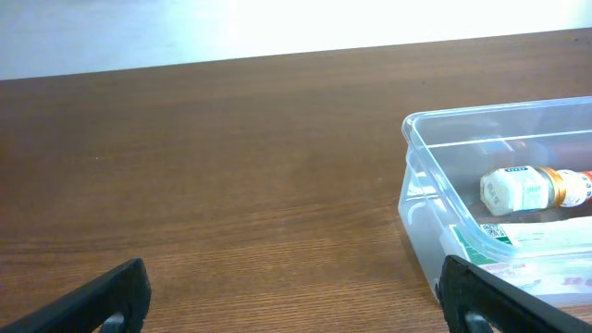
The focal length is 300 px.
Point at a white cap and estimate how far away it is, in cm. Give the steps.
Position in the image: (514, 186)
Endpoints: (510, 168), (517, 210)
Apparent span = sqrt((517 - 510)^2 + (210 - 168)^2) = 43 px
True span ≈ 3.8 cm
Depth = focal length * true span / apparent span = 300 * 3.8 / 43 = 26.5 cm
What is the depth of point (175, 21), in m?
0.53
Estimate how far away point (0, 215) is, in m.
0.32
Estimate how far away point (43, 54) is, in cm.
55.0
